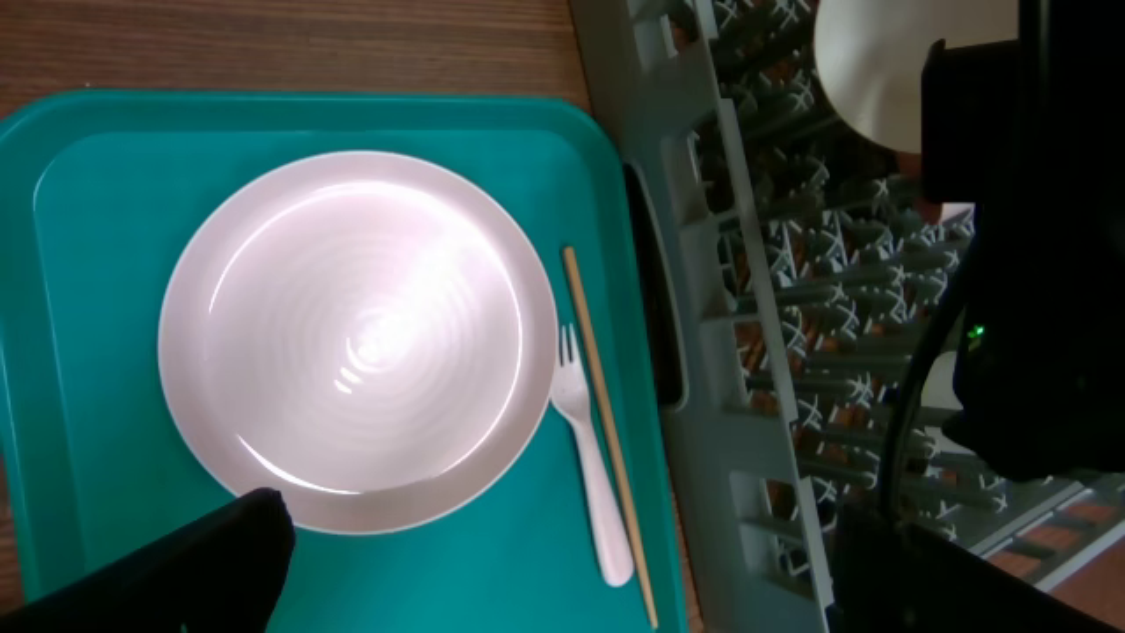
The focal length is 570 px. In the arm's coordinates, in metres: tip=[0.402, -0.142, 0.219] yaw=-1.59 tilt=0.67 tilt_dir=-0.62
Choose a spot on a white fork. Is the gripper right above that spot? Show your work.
White fork: pixel (568, 385)
Going straight down, the gripper lands at: (389, 412)
Gap right in the picture: about 0.099 m
Gap up in the picture: about 0.013 m
Picture right, in the arm's axes = (cos(yaw), sin(yaw)) = (cos(-1.59), sin(-1.59)) = (-0.019, -1.000)
Picture up, in the arm's axes = (-sin(yaw), cos(yaw)) = (1.000, -0.019)
Move = gap right * picture right + gap up * picture up = 0.099 * (-0.019, -1.000) + 0.013 * (1.000, -0.019) = (0.011, -0.099) m
Goal = tip + move = (0.402, -0.142) + (0.011, -0.099) = (0.413, -0.241) m
Length of the move = sqrt(0.011^2 + (-0.099)^2) = 0.100 m
Lined up (within 0.02 m)? 0.100 >= 0.02, so no
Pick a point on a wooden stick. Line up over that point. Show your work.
Wooden stick: pixel (568, 252)
Going straight down, the gripper lands at: (389, 412)
Gap right in the picture: about 0.099 m
Gap up in the picture: about 0.092 m
Picture right, in the arm's axes = (cos(yaw), sin(yaw)) = (cos(-1.59), sin(-1.59)) = (-0.019, -1.000)
Picture up, in the arm's axes = (-sin(yaw), cos(yaw)) = (1.000, -0.019)
Move = gap right * picture right + gap up * picture up = 0.099 * (-0.019, -1.000) + 0.092 * (1.000, -0.019) = (0.090, -0.101) m
Goal = tip + move = (0.402, -0.142) + (0.090, -0.101) = (0.492, -0.243) m
Length of the move = sqrt(0.090^2 + (-0.101)^2) = 0.135 m
Lined up before moving (within 0.02 m)? 0.135 >= 0.02, so no
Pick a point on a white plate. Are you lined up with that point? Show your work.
White plate: pixel (361, 327)
Going straight down, the gripper lands at: (389, 412)
Gap right in the picture: about -0.016 m
Gap up in the picture: about 0.044 m
Picture right, in the arm's axes = (cos(yaw), sin(yaw)) = (cos(-1.59), sin(-1.59)) = (-0.019, -1.000)
Picture up, in the arm's axes = (-sin(yaw), cos(yaw)) = (1.000, -0.019)
Move = gap right * picture right + gap up * picture up = -0.016 * (-0.019, -1.000) + 0.044 * (1.000, -0.019) = (0.044, 0.015) m
Goal = tip + move = (0.402, -0.142) + (0.044, 0.015) = (0.446, -0.127) m
Length of the move = sqrt(0.044^2 + 0.015^2) = 0.046 m
Lined up (within 0.02 m)? 0.046 >= 0.02, so no
